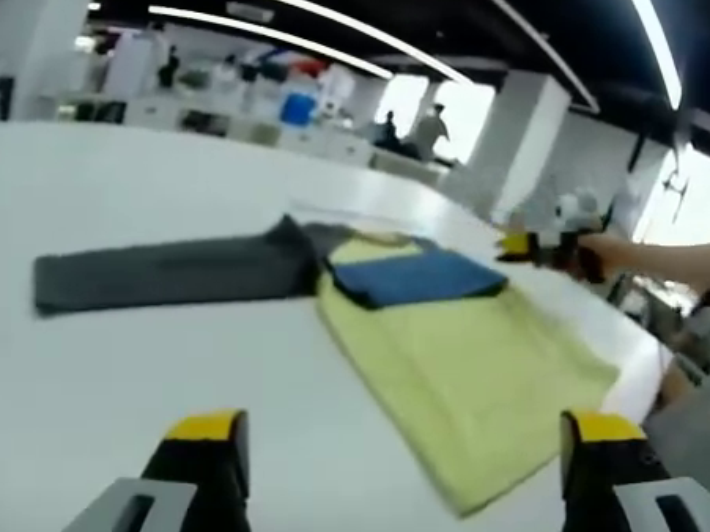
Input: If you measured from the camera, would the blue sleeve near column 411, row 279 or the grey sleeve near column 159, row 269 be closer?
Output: The grey sleeve.
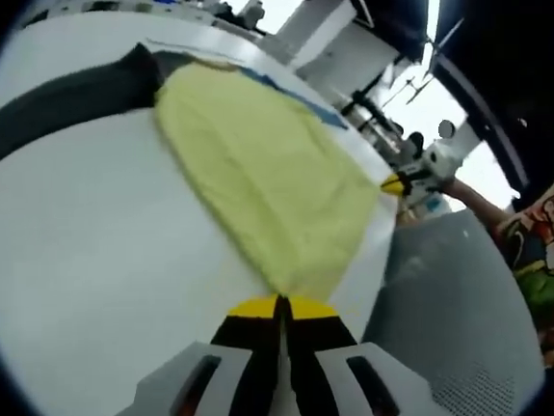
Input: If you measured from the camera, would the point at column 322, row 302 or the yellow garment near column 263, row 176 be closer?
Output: The point at column 322, row 302.
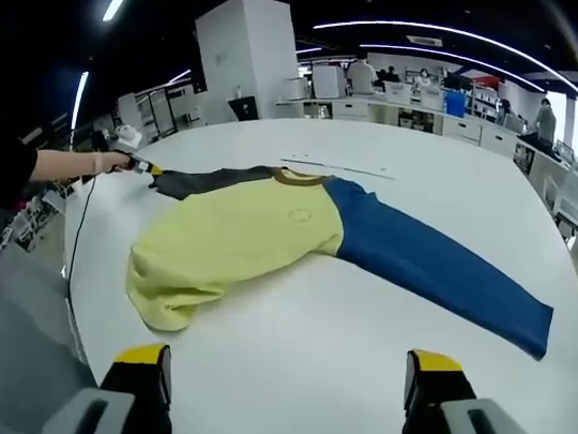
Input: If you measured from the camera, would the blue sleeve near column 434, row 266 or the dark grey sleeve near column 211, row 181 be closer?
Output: The blue sleeve.
